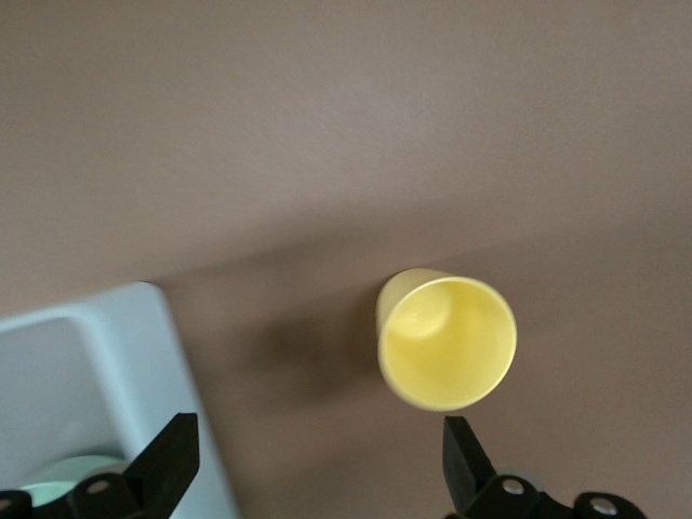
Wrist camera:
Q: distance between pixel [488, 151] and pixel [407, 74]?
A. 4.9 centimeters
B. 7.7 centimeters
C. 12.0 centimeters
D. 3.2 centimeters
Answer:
B. 7.7 centimeters
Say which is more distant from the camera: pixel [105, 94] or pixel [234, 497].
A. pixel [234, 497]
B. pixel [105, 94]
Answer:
A. pixel [234, 497]
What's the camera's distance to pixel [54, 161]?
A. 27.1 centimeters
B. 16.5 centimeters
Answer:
A. 27.1 centimeters
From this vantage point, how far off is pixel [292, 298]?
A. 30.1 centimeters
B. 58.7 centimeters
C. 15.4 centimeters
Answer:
A. 30.1 centimeters
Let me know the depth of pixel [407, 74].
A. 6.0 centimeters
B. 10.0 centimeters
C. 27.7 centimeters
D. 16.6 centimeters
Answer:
C. 27.7 centimeters
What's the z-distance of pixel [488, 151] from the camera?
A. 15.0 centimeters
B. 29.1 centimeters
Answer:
B. 29.1 centimeters
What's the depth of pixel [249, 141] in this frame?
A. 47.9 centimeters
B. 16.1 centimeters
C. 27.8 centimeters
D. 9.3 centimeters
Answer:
C. 27.8 centimeters
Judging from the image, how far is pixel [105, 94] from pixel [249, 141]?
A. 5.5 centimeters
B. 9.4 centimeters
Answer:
B. 9.4 centimeters
